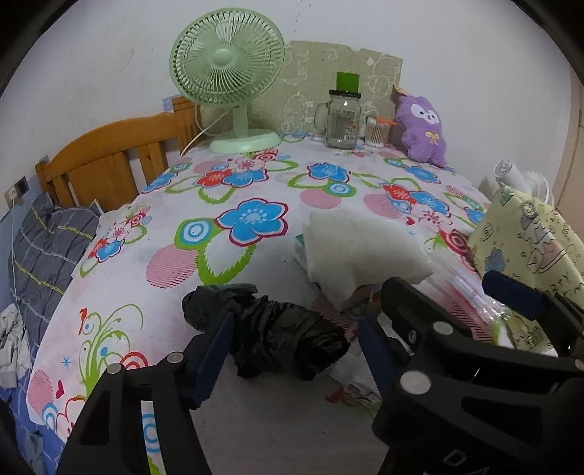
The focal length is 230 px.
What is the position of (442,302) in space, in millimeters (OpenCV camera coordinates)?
(133, 42, 167)

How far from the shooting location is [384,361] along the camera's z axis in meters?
0.071

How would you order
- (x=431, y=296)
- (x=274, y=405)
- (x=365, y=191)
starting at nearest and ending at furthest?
(x=274, y=405)
(x=431, y=296)
(x=365, y=191)

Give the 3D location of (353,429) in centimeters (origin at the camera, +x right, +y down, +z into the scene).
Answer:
(3.5, 10.3, 10.0)

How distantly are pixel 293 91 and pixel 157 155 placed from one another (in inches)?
17.44

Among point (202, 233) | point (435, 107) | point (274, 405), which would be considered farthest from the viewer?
point (435, 107)

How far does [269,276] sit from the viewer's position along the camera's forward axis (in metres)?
0.188

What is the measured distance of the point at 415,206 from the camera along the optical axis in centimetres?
28.4

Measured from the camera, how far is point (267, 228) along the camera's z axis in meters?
0.236

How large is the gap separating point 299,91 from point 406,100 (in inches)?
11.43

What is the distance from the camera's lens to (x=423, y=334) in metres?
0.062

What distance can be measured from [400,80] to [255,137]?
44.8 cm

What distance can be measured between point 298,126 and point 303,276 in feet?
1.715

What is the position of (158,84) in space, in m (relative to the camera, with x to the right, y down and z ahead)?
(-0.392, -0.494, 0.417)

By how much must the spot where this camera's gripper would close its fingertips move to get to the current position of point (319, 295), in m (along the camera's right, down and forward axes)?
(0.020, -0.003, 0.045)

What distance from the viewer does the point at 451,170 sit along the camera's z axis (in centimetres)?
46.4

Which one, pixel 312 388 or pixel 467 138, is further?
pixel 467 138

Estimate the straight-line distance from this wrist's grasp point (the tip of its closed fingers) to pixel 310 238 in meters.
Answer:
0.049

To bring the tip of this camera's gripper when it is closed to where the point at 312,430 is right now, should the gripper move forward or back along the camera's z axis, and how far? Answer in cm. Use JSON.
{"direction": "back", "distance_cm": 3.0}

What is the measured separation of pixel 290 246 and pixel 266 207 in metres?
0.076

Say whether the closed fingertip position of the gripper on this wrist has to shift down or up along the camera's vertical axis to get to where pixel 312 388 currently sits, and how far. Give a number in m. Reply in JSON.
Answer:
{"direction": "down", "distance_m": 0.047}

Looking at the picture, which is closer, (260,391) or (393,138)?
(260,391)

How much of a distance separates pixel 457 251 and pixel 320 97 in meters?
0.517

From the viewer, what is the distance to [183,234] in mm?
227

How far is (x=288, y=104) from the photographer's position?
51.0 centimetres

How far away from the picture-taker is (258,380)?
0.406 ft
